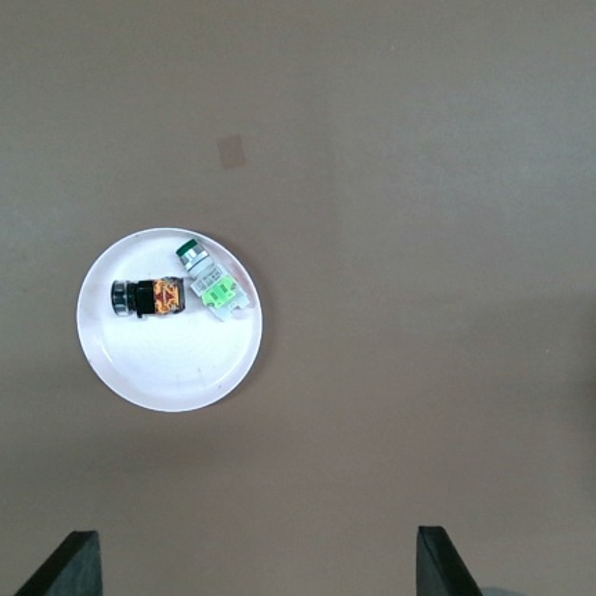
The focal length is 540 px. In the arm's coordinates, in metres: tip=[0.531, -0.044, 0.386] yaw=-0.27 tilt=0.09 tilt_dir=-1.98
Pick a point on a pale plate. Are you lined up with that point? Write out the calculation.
Pale plate: at (176, 362)
Where the gripper would land: (290, 332)
Offset right in the image ≈ -0.119 m
Offset up in the image ≈ -0.030 m
Image right, in the arm's axes = (cos(yaw), sin(yaw)) = (cos(-0.27), sin(-0.27)) = (0.964, -0.267)
Image up, in the arm's axes = (-sin(yaw), cos(yaw)) = (0.267, 0.964)
Move = offset right · image right + offset up · image up = -0.119 · (0.964, -0.267) + (-0.030) · (0.267, 0.964) = (-0.123, 0.003) m
New position = tip + move = (0.531, -0.044) + (-0.123, 0.003) = (0.408, -0.041) m
Length of the move = √((-0.123)² + 0.003²) = 0.123 m
Lined up (within 0.02 m)? 0.123 ≥ 0.02, so no
